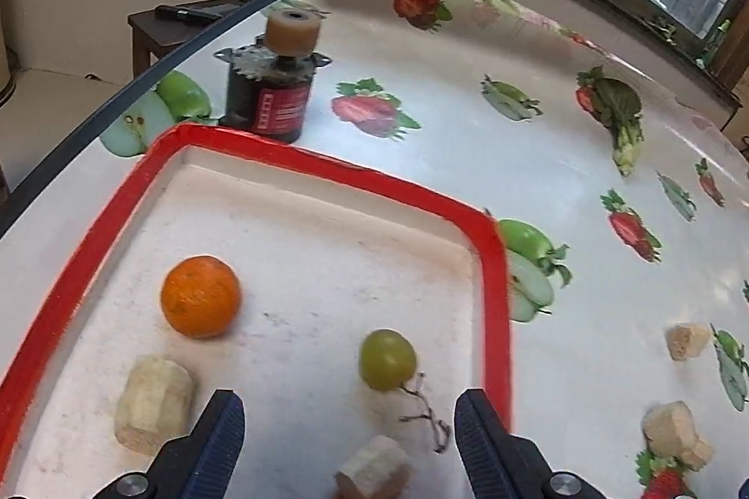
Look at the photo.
Relative to the green grape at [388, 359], is the small orange tangerine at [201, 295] on the left or the right in the image? left
Fingers open to 3.8 cm. Is the green grape too wide for them? no
Robot gripper fingers open to 2.3 cm: is the small orange tangerine too wide to fit between them? yes
